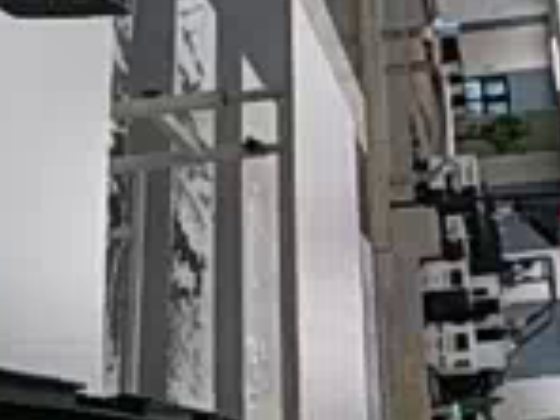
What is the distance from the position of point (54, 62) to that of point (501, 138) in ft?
30.08

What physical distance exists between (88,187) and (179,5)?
97.44 inches

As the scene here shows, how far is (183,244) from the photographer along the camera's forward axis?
2.90 m

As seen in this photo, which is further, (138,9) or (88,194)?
(138,9)

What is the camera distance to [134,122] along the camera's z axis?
2646 mm

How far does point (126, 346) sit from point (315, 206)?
2.600ft

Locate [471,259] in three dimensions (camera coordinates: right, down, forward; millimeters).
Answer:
(2154, 556, 9037)

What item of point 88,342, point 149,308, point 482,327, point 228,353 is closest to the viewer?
point 88,342

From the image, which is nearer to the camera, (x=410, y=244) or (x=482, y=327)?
(x=410, y=244)

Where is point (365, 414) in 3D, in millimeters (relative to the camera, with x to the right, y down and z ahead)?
(190, 452, 1797)

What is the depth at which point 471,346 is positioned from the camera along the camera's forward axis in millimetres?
8849

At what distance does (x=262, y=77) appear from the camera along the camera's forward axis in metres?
4.01

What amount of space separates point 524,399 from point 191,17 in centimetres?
806.4

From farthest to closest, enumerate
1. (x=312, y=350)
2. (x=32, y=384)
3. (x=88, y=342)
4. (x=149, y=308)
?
1. (x=149, y=308)
2. (x=312, y=350)
3. (x=88, y=342)
4. (x=32, y=384)

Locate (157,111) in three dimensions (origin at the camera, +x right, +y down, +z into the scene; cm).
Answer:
(-24.0, -19.9, 176.4)

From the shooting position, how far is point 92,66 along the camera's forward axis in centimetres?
76.2

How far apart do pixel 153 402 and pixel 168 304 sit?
7.496 ft

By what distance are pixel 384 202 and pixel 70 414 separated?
641.3 cm

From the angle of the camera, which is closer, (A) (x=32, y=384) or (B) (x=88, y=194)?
(A) (x=32, y=384)

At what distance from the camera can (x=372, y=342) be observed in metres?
6.44

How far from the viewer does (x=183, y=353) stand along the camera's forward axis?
279.1 cm

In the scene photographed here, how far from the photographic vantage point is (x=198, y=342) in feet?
9.59

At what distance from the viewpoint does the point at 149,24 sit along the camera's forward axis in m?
2.80
